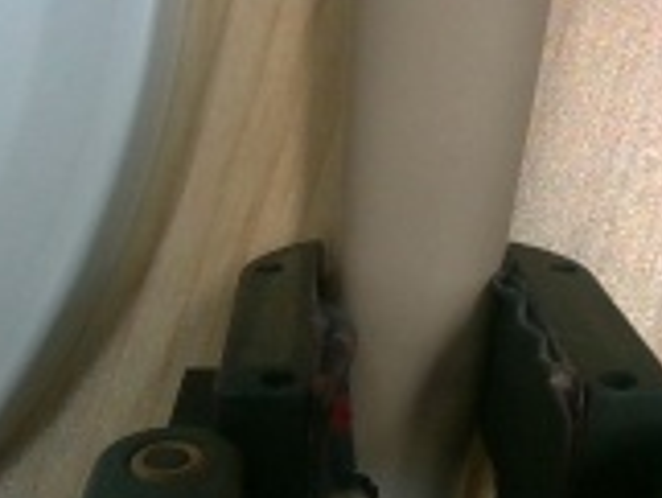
1. From where this photo was taken, how far away is the handle? Reply in plain English. If it isn't there, say none.
From the lens, the handle is about 81 millimetres away.
2. Compute the norm of the vector from the spot at pixel 14,125 to the spot at pixel 392,166. Reply in plain English.
Going straight from the spot at pixel 14,125 to the spot at pixel 392,166 covers 44 millimetres.
3. So how far away from us is the spot at pixel 248,199 in this picture? Reply in plain English.
From where the picture was taken, the spot at pixel 248,199 is about 111 millimetres away.
